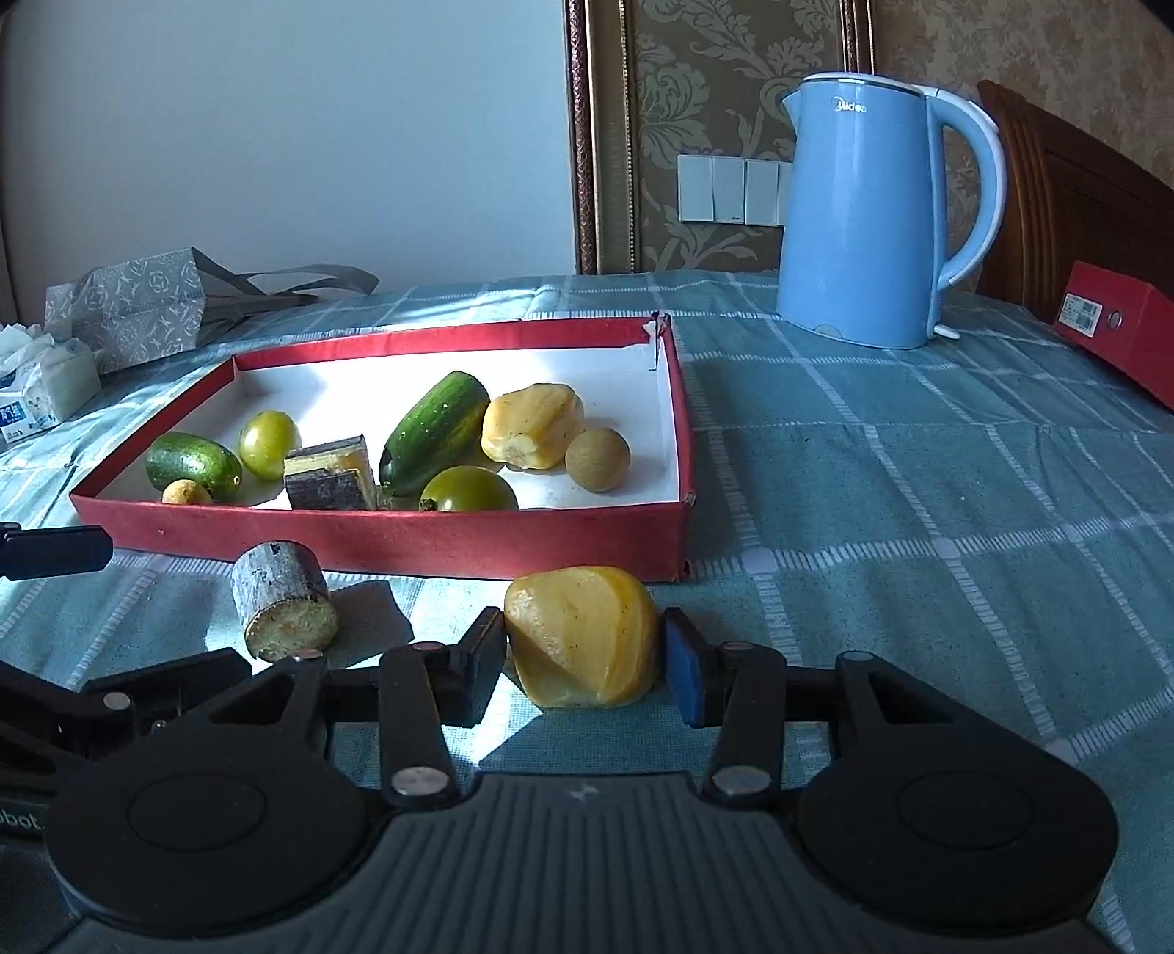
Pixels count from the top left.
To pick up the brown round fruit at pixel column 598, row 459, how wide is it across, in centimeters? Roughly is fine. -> Roughly 3 centimeters.
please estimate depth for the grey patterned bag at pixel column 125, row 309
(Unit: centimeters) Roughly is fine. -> Estimated at 45 centimeters.
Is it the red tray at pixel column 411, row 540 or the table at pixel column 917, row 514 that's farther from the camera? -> It's the table.
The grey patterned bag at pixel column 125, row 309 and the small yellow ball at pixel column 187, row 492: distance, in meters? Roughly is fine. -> ~0.48 meters
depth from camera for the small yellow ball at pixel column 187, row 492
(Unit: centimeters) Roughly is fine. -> That's 20 centimeters.
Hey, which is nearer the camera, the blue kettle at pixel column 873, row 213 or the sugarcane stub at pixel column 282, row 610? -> The sugarcane stub, it seems.
